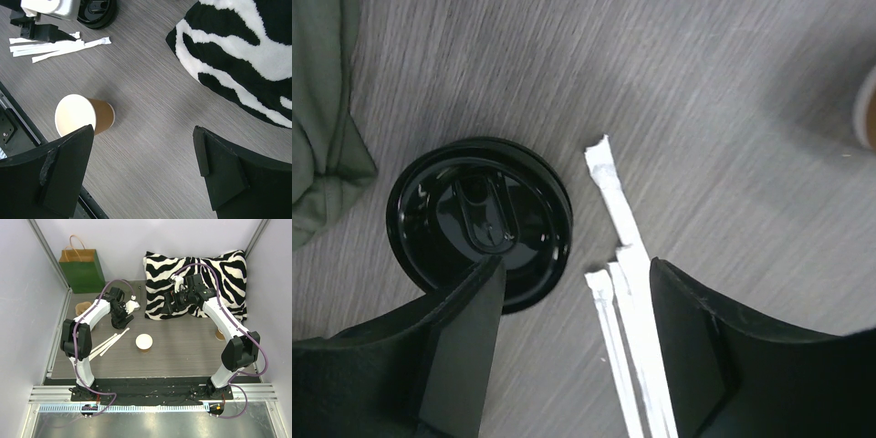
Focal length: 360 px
the crumpled grey-green cloth near [324, 119] left-right relation to gripper = left
fingertips to the crumpled grey-green cloth near [324, 119] along approach axis (millimeters) = 66
